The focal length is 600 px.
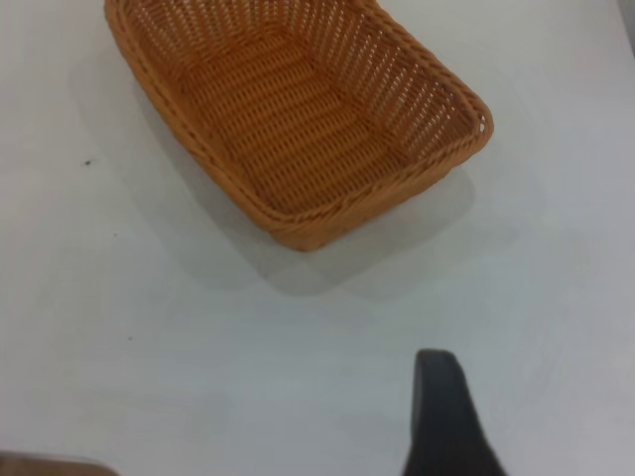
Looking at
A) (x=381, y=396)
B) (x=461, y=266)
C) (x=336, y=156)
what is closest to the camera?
(x=381, y=396)

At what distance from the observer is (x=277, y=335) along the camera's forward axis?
0.438 meters

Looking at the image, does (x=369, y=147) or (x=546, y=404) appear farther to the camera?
(x=369, y=147)

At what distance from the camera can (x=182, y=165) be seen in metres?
0.512

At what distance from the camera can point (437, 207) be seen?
498mm

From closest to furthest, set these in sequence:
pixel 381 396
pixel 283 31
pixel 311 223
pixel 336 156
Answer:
pixel 311 223 < pixel 381 396 < pixel 336 156 < pixel 283 31

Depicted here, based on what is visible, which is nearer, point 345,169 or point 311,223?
point 311,223

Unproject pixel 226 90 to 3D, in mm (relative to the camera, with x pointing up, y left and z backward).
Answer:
(138, 78, -549)

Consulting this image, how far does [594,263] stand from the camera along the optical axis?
0.477 metres

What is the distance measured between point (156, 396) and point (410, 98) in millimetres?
303

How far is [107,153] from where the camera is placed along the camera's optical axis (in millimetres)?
515

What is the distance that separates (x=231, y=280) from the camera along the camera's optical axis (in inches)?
18.11

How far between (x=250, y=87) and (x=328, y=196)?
0.137m

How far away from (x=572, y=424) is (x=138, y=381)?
29.8 centimetres

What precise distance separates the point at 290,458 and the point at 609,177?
0.355 metres

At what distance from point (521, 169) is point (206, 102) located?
0.921ft

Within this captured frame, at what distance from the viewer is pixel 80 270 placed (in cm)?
46.1

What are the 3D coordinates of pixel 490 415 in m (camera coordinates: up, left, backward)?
(-0.118, -0.121, -0.414)

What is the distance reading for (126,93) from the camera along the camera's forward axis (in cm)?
54.7

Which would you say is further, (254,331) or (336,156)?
(336,156)

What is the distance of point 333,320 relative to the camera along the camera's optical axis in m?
0.445

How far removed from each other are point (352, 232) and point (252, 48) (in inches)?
8.63

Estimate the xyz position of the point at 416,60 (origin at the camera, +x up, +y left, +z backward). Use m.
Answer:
(0.144, -0.082, -0.479)
